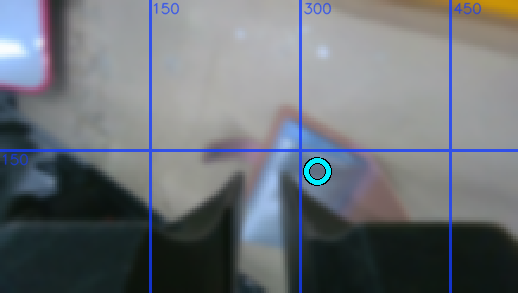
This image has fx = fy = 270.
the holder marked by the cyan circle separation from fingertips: 7.4 centimetres.
